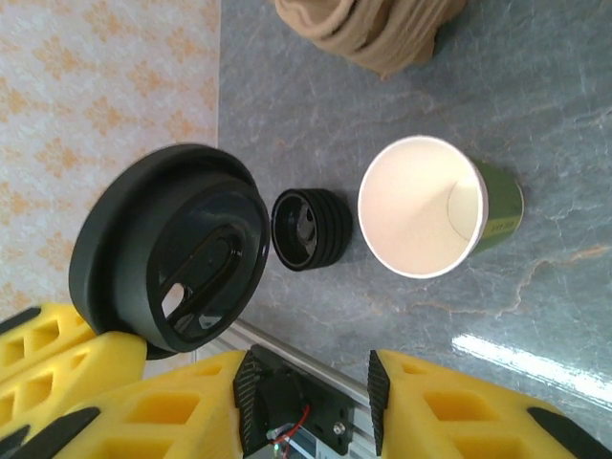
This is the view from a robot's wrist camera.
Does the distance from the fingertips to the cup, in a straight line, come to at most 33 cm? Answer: Yes
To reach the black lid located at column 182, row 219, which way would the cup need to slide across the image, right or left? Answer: left
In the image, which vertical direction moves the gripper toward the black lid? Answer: up
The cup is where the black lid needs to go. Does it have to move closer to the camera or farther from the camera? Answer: farther
